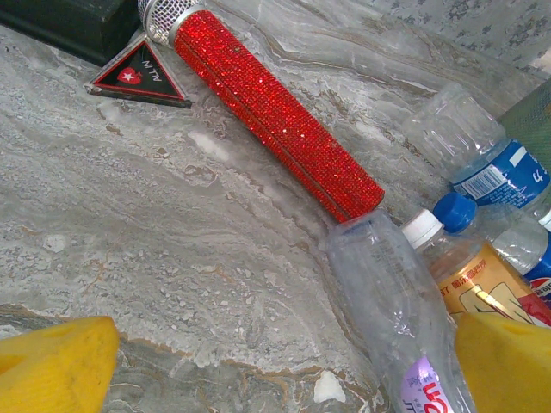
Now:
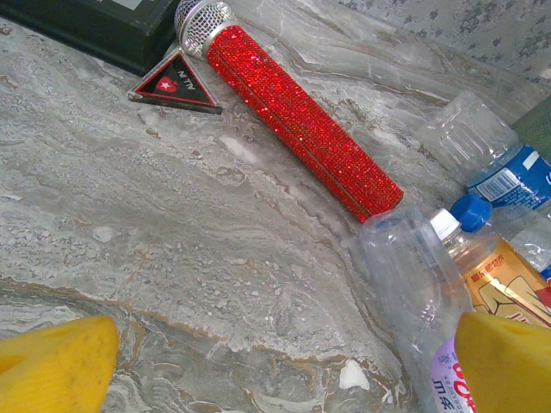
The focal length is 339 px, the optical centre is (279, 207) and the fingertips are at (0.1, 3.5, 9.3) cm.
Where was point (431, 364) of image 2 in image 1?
[401, 385]
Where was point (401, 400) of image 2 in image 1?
[378, 411]
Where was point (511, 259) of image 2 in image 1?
[494, 264]
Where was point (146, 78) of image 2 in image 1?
[107, 69]
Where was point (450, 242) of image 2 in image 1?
[432, 244]
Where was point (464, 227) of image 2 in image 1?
[448, 228]
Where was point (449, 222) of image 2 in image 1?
[431, 224]
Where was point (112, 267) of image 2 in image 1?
[65, 279]
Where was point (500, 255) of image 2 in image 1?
[483, 261]
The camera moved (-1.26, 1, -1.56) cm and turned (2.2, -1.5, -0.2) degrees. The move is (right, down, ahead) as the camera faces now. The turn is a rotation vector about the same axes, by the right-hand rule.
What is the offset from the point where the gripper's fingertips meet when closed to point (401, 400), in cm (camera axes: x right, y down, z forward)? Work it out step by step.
Same point in image 1: (378, 411)
Lens distortion: small
Corrected for the turn = (378, 411) rotated by (-2.2, 1.5, 0.2) degrees = (390, 431)
Parallax in y = 431 - 400 = 31 px
Pixels from centre = 431 - 207 = 224 px
Depth = (focal length * move down - pixels from centre * move ahead) / parallax = (339 * 1 - 224 * (-1.56)) / 31 = (339 - (-349.44)) / 31 = 688.44 / 31 = 22.2 cm
Right of the camera ≈ 8.1 cm
Down from the camera ≈ 12.9 cm
Offset = (right, down, depth) - fingertips = (8.1, 12.9, 22.2) - (0.1, 3.5, 9.3) = (8.0, 9.4, 12.9) cm
Between the fingers? no
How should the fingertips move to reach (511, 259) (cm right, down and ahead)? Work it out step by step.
Same point in image 1: (494, 264)
Lens distortion: small
Corrected for the turn = (494, 264) rotated by (-2.2, 1.5, 0.2) degrees = (508, 279)
Parallax in y = 279 - 259 = 20 px
Pixels from centre = 279 - 207 = 72 px
Depth = (focal length * move down - pixels from centre * move ahead) / parallax = (339 * 1 - 72 * (-1.56)) / 20 = (339 - (-112.32)) / 20 = 451.32 / 20 = 22.6 cm
Right of the camera ≈ 15.7 cm
Down from the camera ≈ 3.5 cm
Offset = (right, down, depth) - fingertips = (15.7, 3.5, 22.6) - (0.1, 3.5, 9.3) = (15.6, 0.0, 13.3) cm
Between the fingers? no
